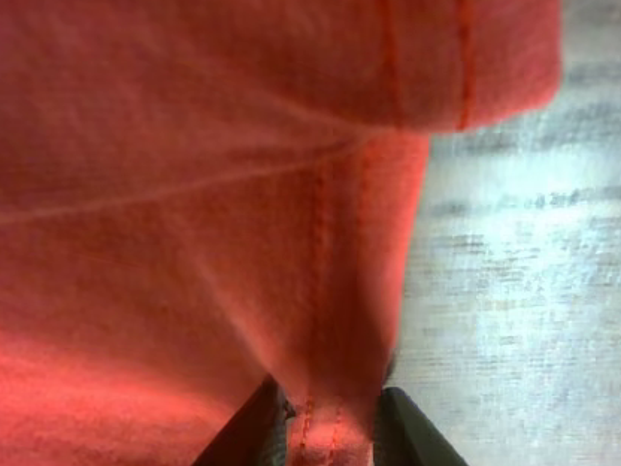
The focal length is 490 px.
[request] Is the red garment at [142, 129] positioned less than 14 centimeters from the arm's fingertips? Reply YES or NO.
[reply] YES
